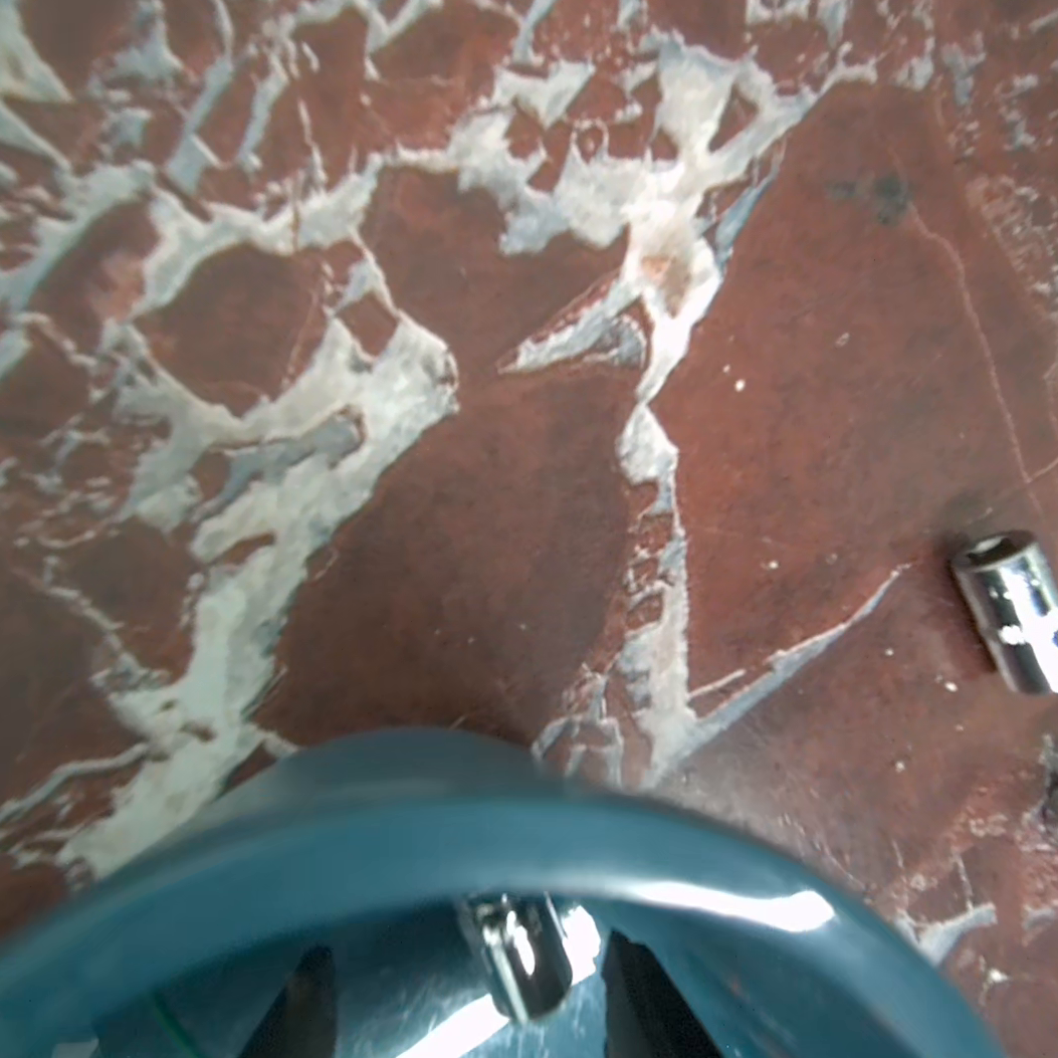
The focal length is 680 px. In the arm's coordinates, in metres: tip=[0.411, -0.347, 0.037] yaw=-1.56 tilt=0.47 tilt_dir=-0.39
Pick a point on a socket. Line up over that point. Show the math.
Socket: at (518, 958)
Where the gripper would land: (469, 953)
Gap right in the image ≈ 0.007 m
Gap up in the image ≈ 0.000 m
Image right, in the arm's axes = (cos(yaw), sin(yaw)) = (cos(-1.56), sin(-1.56)) = (0.011, -1.000)
Image up, in the arm's axes = (-sin(yaw), cos(yaw)) = (1.000, 0.011)
Move = gap right × image right + gap up × image up = 0.007 × (0.011, -1.000) + 0.000 × (1.000, 0.011) = (0.000, -0.007) m
New position = tip + move = (0.411, -0.347) + (0.000, -0.007) = (0.411, -0.354) m
Length of the move = √(0.000² + (-0.007)²) = 0.007 m
Lined up already (within 0.02 m)? 0.007 < 0.02, so yes
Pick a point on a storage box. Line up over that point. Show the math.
Storage box: at (400, 825)
Where the gripper would land: (469, 953)
Gap right in the image ≈ -0.015 m
Gap up in the image ≈ 0.039 m
Image right, in the arm's axes = (cos(yaw), sin(yaw)) = (cos(-1.56), sin(-1.56)) = (0.011, -1.000)
Image up, in the arm's axes = (-sin(yaw), cos(yaw)) = (1.000, 0.011)
Move = gap right × image right + gap up × image up = -0.015 × (0.011, -1.000) + 0.039 × (1.000, 0.011) = (0.039, 0.015) m
New position = tip + move = (0.411, -0.347) + (0.039, 0.015) = (0.450, -0.332) m
Length of the move = √(0.039² + 0.015²) = 0.042 m
Lined up already (within 0.02 m)? 0.042 ≥ 0.02, so no
